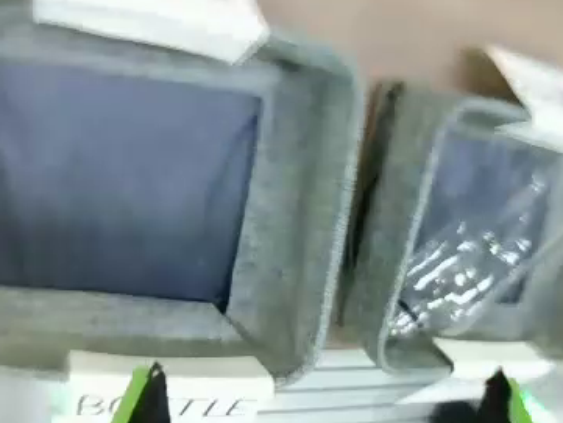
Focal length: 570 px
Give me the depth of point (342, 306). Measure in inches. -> 18.7in.
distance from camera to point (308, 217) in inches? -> 15.3in.
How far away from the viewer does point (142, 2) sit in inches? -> 11.6in.
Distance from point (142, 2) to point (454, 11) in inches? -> 11.7in.
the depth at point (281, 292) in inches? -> 16.2in.
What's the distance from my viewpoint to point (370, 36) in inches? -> 17.5in.
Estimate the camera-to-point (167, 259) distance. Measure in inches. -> 16.4in.
